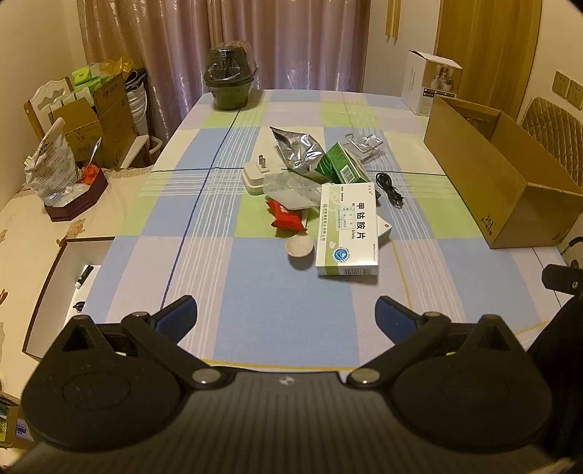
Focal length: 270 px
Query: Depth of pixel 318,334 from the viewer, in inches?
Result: Roughly 10.7 in
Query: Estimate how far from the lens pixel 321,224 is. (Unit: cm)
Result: Roughly 33.4 cm
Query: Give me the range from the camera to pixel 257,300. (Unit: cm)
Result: Roughly 30.3 cm
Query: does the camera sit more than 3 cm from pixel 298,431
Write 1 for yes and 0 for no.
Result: 1
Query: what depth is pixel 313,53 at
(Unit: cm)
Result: Roughly 139.6 cm
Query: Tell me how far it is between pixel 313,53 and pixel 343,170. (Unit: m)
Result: Roughly 1.402 m
